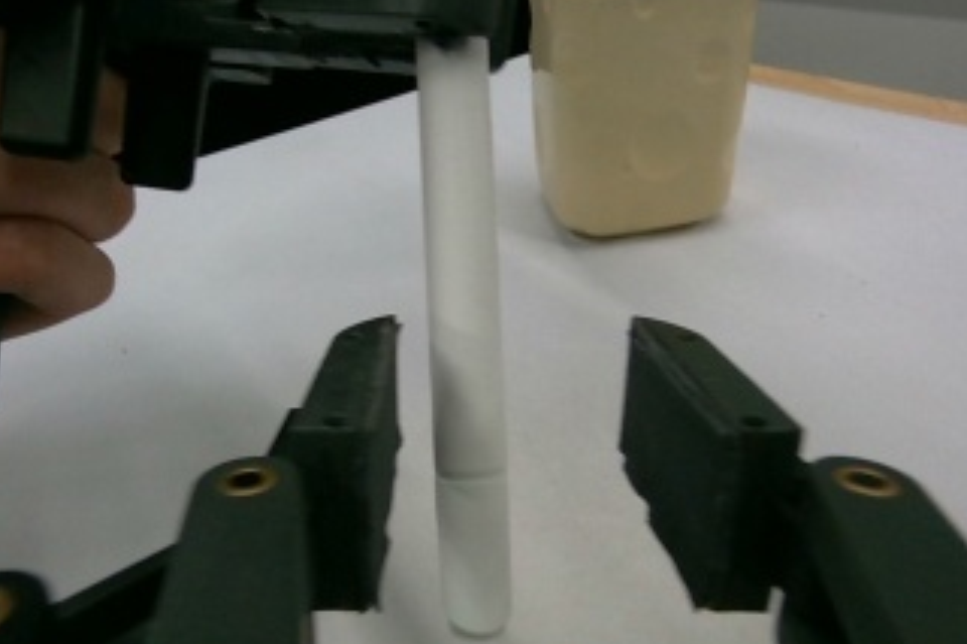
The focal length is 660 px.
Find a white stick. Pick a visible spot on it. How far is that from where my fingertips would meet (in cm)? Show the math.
Where the fingertips would meet: at (507, 364), depth ≈ 11.2 cm
White stick: at (463, 261), depth ≈ 11.0 cm
Forward = object depth − fingertip depth = 11.0 − 11.2 = -0.2 cm
Right of the fingertips ≈ -0.7 cm
Down from the fingertips ≈ -1.7 cm
Straight-line distance = √(forward² + right² + down²) = √((-0.2)² + (-0.7)² + (-1.7)²) = 1.8 cm
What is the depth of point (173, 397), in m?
0.25
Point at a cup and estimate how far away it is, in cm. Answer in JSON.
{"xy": [642, 25], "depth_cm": 24.4}
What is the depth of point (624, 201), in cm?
28.8
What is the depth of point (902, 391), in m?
0.21
